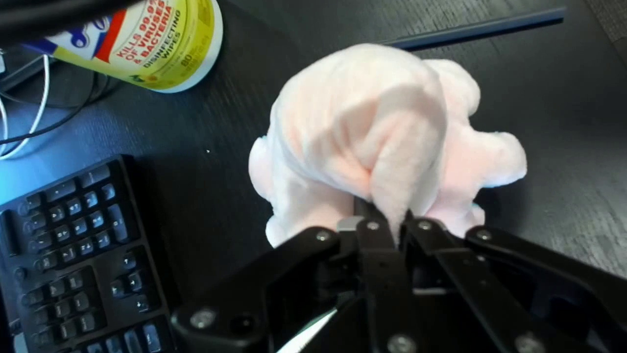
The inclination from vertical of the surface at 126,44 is 2°.
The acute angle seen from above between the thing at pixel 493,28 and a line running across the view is 5°.
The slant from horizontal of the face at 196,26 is 87°.
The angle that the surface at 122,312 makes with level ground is 5°.
